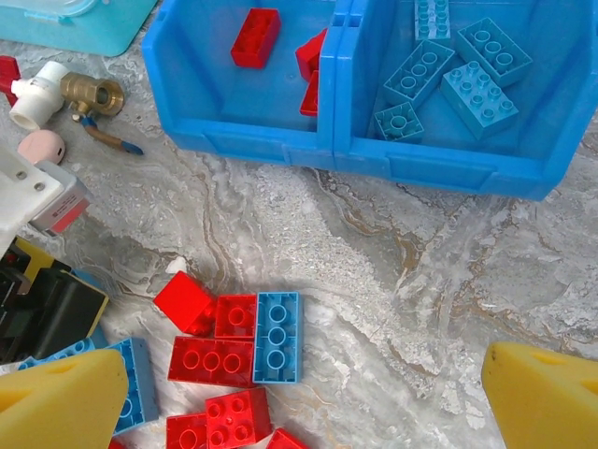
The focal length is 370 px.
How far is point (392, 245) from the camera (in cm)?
29.5
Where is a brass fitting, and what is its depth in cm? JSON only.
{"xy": [93, 94], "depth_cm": 37.7}
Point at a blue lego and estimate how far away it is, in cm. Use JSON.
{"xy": [277, 337], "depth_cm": 26.9}
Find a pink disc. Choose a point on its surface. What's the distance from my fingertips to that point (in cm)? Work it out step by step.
Where the fingertips would meet: at (304, 363), depth: about 9.3 cm
Pink disc: at (43, 147), depth: about 38.3 cm
Forward = object depth - fingertip depth = 38.3 - 9.3 = 29.0 cm
Right of the fingertips: about -27.3 cm
Down from the fingertips: about -11.8 cm
Total distance = sqrt(forward^2 + right^2 + down^2) = sqrt(29.0^2 + (-27.3)^2 + (-11.8)^2) = 41.5 cm
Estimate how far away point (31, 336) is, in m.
0.24
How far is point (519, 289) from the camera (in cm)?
26.5
